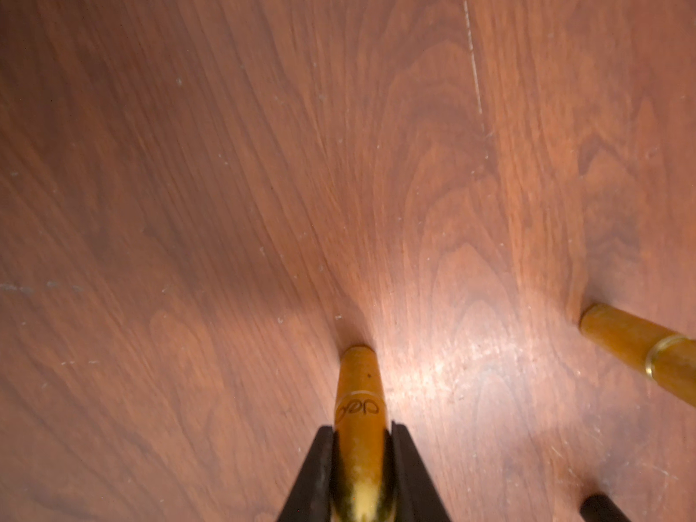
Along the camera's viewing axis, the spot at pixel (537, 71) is 11 cm out.
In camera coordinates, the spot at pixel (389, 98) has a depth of 12 cm.
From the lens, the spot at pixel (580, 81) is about 11 cm away.
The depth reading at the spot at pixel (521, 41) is 11 cm.
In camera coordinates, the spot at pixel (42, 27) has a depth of 12 cm.
